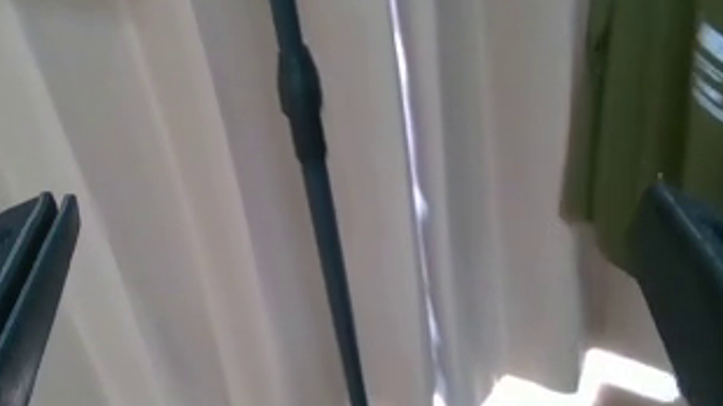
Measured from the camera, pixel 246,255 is 97.6 centimeters away.
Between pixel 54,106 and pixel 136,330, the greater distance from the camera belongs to pixel 136,330.
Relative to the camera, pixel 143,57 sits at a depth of 81.2 centimeters.
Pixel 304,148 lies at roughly 61.5 centimeters from the camera.
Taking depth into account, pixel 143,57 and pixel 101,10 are 6.4 centimeters apart.
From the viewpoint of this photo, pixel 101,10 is 77.5 centimeters away.
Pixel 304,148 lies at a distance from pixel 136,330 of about 52.2 centimeters.
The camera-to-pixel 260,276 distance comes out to 99.7 centimeters.
